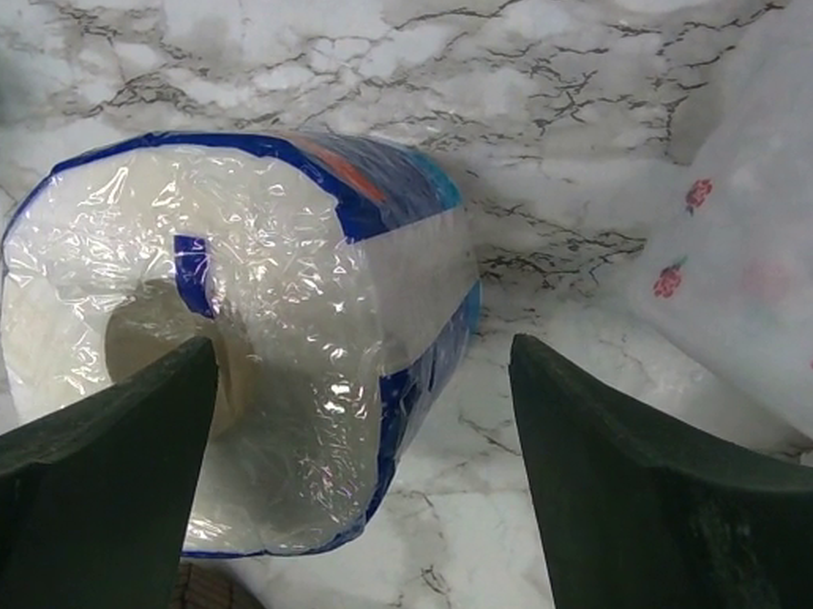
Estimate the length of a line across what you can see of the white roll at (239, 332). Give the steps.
True size ≈ 9.4 cm
Edges: (239, 134), (239, 554)
Size in pixels = 554 - 134 = 420 px
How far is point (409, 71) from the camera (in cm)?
22.5
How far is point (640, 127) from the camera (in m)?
0.206
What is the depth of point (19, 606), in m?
0.070
